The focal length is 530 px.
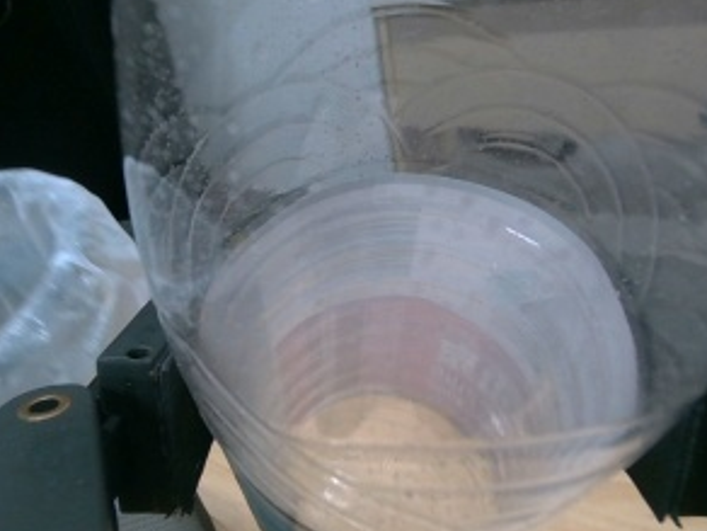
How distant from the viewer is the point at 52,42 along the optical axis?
1.373m

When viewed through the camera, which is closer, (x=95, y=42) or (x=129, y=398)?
(x=129, y=398)

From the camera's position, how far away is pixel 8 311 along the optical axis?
0.312m

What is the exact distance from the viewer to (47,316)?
17.3cm

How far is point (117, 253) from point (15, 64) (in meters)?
1.472

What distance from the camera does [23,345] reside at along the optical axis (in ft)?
0.541

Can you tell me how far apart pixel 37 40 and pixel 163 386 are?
1627mm

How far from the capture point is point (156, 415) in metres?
0.073

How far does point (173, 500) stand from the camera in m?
0.077

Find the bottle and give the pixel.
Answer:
(410,272)

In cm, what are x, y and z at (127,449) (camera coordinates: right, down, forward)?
(-3.2, 2.6, 7.4)

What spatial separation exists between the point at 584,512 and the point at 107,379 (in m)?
0.374

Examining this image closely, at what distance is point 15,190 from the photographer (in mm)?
261

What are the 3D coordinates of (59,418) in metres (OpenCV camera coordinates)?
(-0.036, 0.019, 0.064)

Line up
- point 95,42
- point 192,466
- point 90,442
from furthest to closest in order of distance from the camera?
point 95,42
point 192,466
point 90,442

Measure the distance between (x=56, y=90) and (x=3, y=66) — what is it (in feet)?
0.425

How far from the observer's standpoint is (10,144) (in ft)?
4.576
